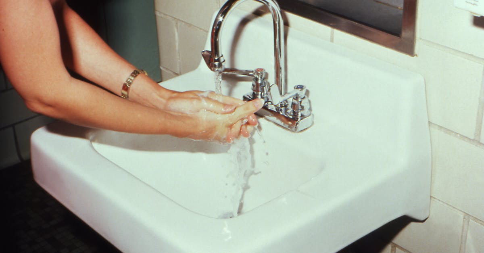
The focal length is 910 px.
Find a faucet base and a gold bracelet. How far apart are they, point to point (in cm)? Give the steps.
Faucet base: at (282, 118), depth ≈ 162.0 cm
Gold bracelet: at (130, 82), depth ≈ 164.2 cm
Difference in the image plane ≈ 28.1 cm
Depth difference = 164.2 − 162.0 = 2.2 cm
Total distance = √(difference in the image plane² + depth difference²) = √(28.1² + 2.2²) = 28.2 cm
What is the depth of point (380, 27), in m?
1.569
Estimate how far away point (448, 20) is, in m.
1.462
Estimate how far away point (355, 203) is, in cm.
146.1
